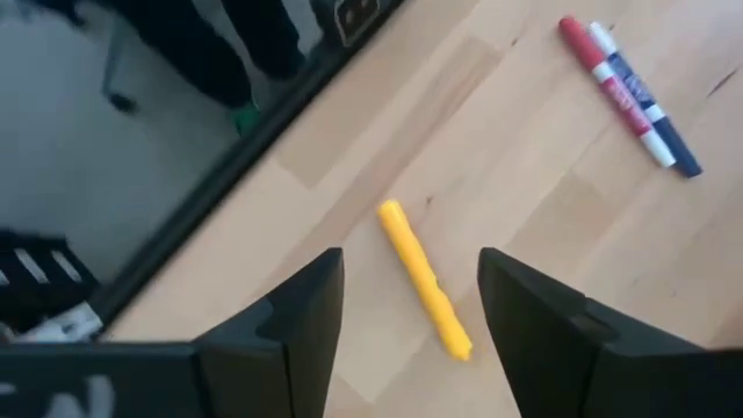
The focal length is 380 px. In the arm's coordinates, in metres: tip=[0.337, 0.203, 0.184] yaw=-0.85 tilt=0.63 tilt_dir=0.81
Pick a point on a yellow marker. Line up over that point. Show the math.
Yellow marker: at (437, 303)
Where the gripper would land: (399, 294)
Offset right in the picture ≈ 0.026 m
Offset up in the picture ≈ -0.007 m
Picture right, in the arm's axes = (cos(yaw), sin(yaw)) = (cos(-0.85), sin(-0.85)) = (0.660, -0.751)
Picture up, in the arm's axes = (-sin(yaw), cos(yaw)) = (0.751, 0.660)
Move = offset right * picture right + offset up * picture up = 0.026 * (0.660, -0.751) + (-0.007) * (0.751, 0.660) = (0.012, -0.024) m
Target = tip + move = (0.337, 0.203) + (0.012, -0.024) = (0.349, 0.179) m
Length of the move = sqrt(0.012^2 + (-0.024)^2) = 0.027 m
Already lined up (within 0.02 m)? 0.027 >= 0.02, so no
